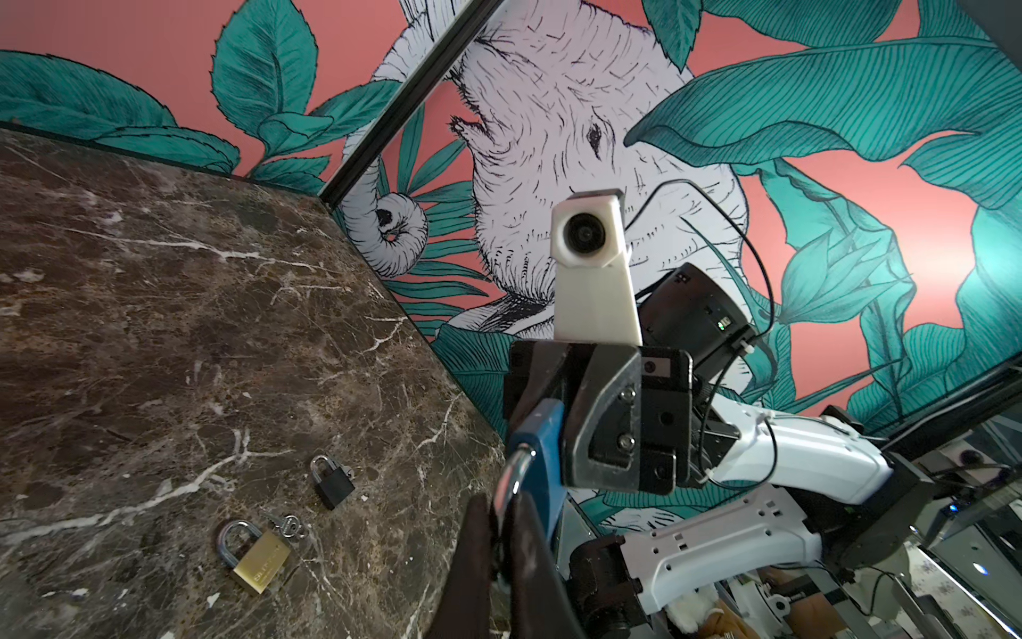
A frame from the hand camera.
Operator: Length of the padlock at pixel <253, 571> (longest side)?
1: 75 millimetres
2: 52 millimetres
3: 107 millimetres
Robot: 2
Operator: Work out how far the padlock at pixel <253, 571> is from the camera's viewpoint.
1: 89 millimetres
2: 271 millimetres
3: 129 millimetres
4: 187 millimetres
Robot: 2
